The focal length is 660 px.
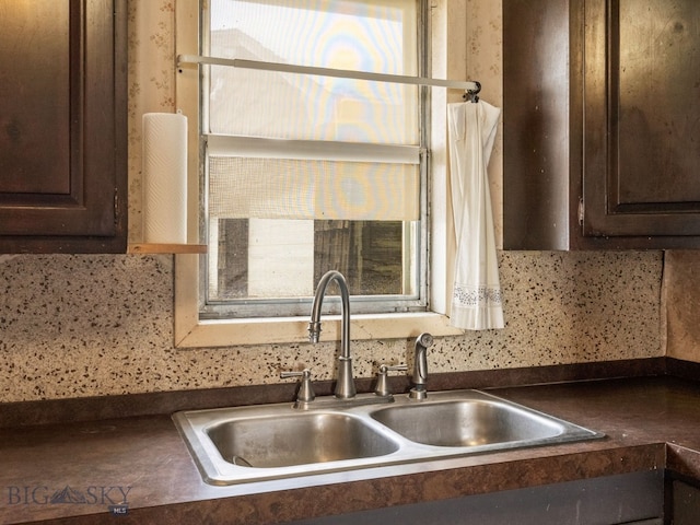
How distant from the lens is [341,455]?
1657mm

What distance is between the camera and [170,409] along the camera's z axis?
1682mm

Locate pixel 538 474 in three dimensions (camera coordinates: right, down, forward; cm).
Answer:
(38, 43, 133)

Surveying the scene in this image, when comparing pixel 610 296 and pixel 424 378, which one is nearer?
pixel 424 378

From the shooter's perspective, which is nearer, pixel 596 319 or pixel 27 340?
pixel 27 340

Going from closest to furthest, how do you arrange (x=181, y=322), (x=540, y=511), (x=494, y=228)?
1. (x=540, y=511)
2. (x=181, y=322)
3. (x=494, y=228)

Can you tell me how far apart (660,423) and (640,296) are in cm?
72

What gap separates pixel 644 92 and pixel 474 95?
46cm

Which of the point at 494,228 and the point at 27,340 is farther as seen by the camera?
the point at 494,228

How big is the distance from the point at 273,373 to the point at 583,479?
82 centimetres

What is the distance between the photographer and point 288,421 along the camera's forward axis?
1.66 m

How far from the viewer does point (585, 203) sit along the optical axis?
173 cm

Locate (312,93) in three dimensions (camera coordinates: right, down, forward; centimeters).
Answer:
(-11, -49, 191)

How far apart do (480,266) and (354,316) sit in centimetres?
39

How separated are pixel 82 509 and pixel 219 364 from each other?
70 cm

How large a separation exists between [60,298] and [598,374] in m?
1.64

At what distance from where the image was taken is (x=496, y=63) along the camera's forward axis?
2.00 meters

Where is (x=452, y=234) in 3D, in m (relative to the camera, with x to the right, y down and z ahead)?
(0.31, -0.08, 1.96)

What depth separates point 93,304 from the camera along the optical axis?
1623 millimetres

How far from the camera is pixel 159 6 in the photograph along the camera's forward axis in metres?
1.68

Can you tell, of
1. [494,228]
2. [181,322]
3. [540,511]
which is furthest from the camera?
[494,228]

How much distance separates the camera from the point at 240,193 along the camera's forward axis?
1838 mm

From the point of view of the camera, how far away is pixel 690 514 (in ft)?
4.71
